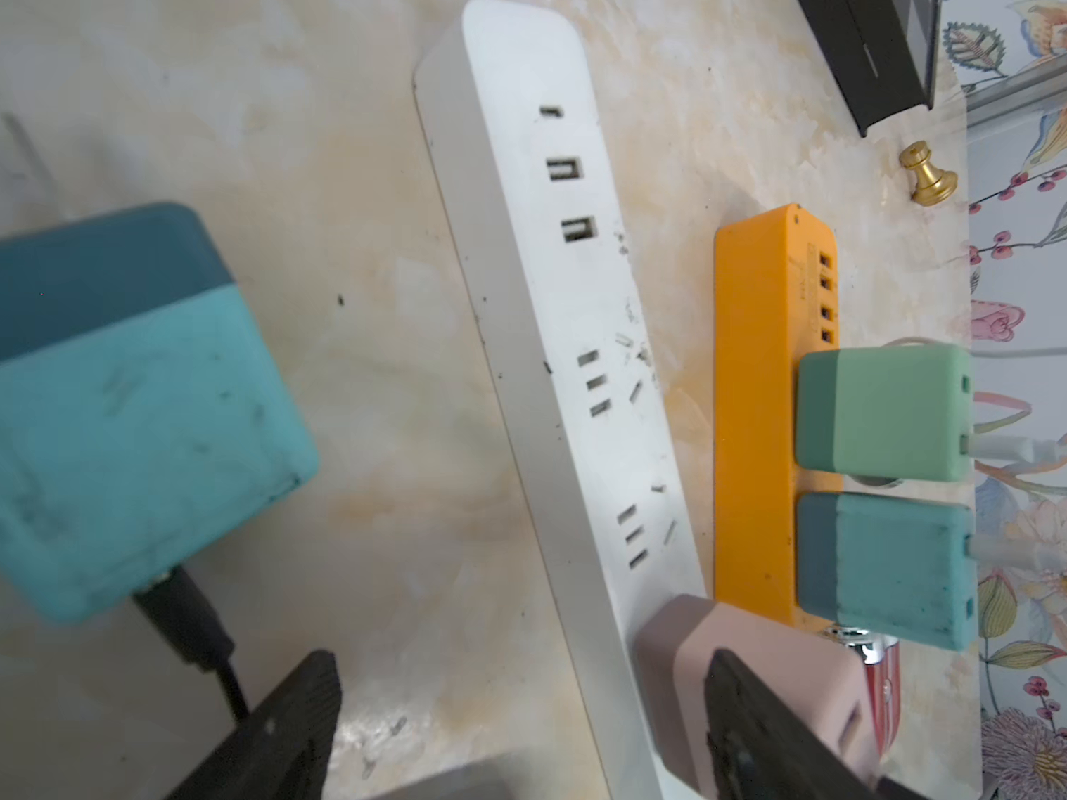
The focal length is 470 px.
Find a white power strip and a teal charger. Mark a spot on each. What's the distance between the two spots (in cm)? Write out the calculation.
White power strip: pixel (504, 77), depth: about 10.9 cm
Teal charger: pixel (884, 564), depth: about 15.2 cm
Gap across the image: about 16.8 cm
Depth gap = 15.2 - 10.9 = 4.3 cm
Total distance = sqrt(gap across the image^2 + depth gap^2) = sqrt(16.8^2 + 4.3^2) = 17.3 cm
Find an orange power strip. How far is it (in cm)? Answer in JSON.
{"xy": [776, 279], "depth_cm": 18.4}
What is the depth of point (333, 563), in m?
0.105
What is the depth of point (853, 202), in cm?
31.5
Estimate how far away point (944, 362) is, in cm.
14.4
